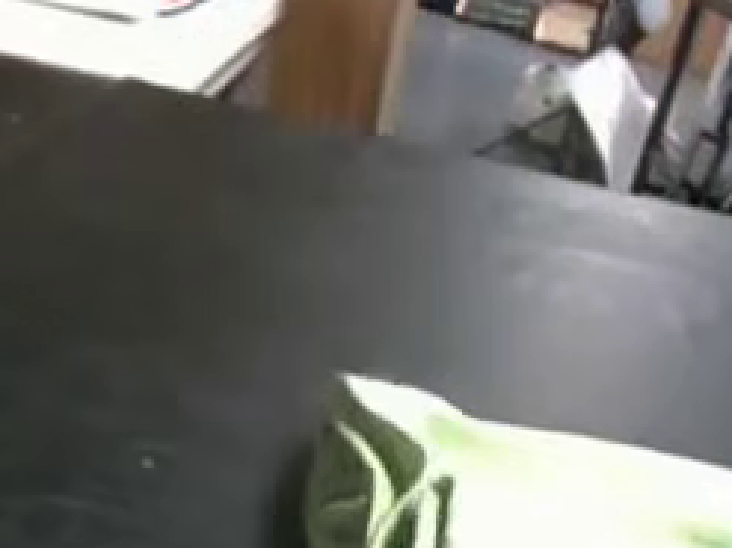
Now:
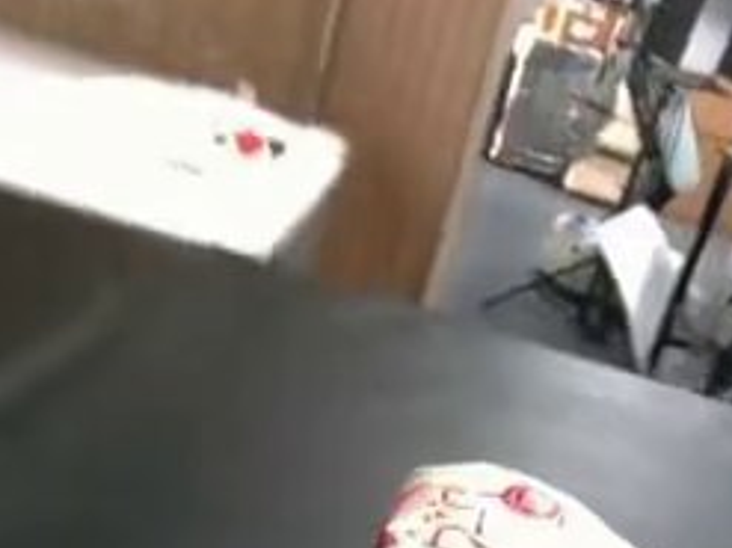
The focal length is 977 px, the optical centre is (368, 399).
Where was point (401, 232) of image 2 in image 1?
[348, 76]
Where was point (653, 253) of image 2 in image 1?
[625, 96]
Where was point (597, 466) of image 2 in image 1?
[530, 259]
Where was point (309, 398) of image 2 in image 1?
[233, 211]
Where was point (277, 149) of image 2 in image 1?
out of view
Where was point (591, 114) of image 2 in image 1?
out of view
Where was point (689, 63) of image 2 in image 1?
out of view
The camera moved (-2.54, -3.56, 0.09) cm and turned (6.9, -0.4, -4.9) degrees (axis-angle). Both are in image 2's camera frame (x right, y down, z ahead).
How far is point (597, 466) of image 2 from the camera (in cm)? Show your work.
Same point in image 1: (530, 259)
Lens distortion: small
With the camera's turn undone = (530, 259) rotated by (-6.9, 0.4, 4.9) degrees = (542, 392)
Shift in y = 392 − 466 = -74 px
Pixels from centre = 392 − 399 = -7 px
Depth = (focal length × move down − pixels from centre × move ahead) / shift = (977 × (-3.56) − (-7) × 0.09) / (-74) = (-3478.12 − (-0.63)) / (-74) = -3477.49 / (-74) = 47.0 cm
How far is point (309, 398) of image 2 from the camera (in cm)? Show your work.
Same point in image 1: (233, 211)
Lens distortion: small
With the camera's turn undone = (233, 211) rotated by (-6.9, 0.4, 4.9) degrees = (253, 320)
Shift in y = 320 − 398 = -78 px
Pixels from centre = 320 − 399 = -79 px
Depth = (focal length × move down − pixels from centre × move ahead) / shift = (977 × (-3.56) − (-79) × 0.09) / (-78) = (-3478.12 − (-7.11)) / (-78) = -3471.01 / (-78) = 44.5 cm
